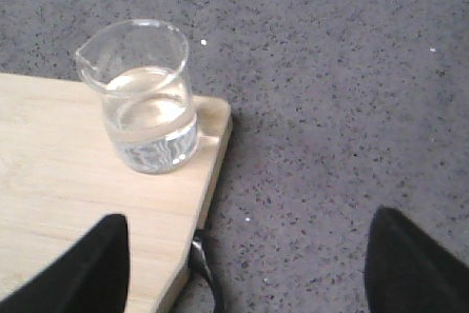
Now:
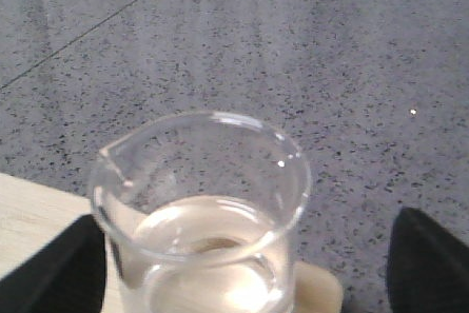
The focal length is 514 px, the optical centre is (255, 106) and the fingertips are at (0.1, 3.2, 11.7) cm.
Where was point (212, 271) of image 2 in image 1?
[144, 106]
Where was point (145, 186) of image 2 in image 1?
[105, 69]
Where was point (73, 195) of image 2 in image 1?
[59, 80]
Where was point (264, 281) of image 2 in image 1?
[176, 106]
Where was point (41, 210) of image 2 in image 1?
[42, 91]
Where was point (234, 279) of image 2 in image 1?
[160, 108]
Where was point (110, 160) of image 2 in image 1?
[81, 57]
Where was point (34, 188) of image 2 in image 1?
[32, 79]
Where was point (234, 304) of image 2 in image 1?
[162, 120]
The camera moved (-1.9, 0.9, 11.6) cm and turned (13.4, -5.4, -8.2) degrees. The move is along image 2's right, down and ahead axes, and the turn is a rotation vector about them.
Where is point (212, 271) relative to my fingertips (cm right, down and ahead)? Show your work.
In image 1: (144, 106)
Lens distortion: small
Without the rotation = (144, 106) rotated by (-13.4, 5.4, 8.2) degrees = (184, 214)
Shift in y = 214 - 271 = -57 px
Pixels from centre = 214 - 106 = 108 px
Depth = (focal length × move down - pixels from centre × move ahead) / shift = (514 × 0.9 - 108 × 11.6) / (-57) = (462.6 - 1252.8) / (-57) = -790.2 / (-57) = 13.9 cm
Right of the camera = (x - centre x) × depth / focal length = (212 - 255) × 13.9 / 514 = -1.2 cm
Down from the camera = (y - centre y) × depth / focal length = (271 - 106) × 13.9 / 514 = 4.5 cm
Offset = (right, down, depth) - fingertips = (-1.2, 4.5, 13.9) - (0.1, 3.2, 11.7) = (-1.3, 1.3, 2.2) cm
Between the fingers? no
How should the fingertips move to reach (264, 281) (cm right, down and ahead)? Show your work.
In image 1: (176, 106)
Lens distortion: small
Without the rotation = (176, 106) rotated by (-13.4, 5.4, 8.2) degrees = (216, 219)
Shift in y = 219 - 281 = -62 px
Pixels from centre = 219 - 106 = 113 px
Depth = (focal length × move down - pixels from centre × move ahead) / shift = (514 × 0.9 - 113 × 11.6) / (-62) = (462.6 - 1310.8) / (-62) = -848.2 / (-62) = 13.7 cm
Right of the camera = (x - centre x) × depth / focal length = (264 - 255) × 13.7 / 514 = 0.2 cm
Down from the camera = (y - centre y) × depth / focal length = (281 - 106) × 13.7 / 514 = 4.7 cm
Offset = (right, down, depth) - fingertips = (0.2, 4.7, 13.7) - (0.1, 3.2, 11.7) = (0.1, 1.5, 2.0) cm
Between the fingers? no
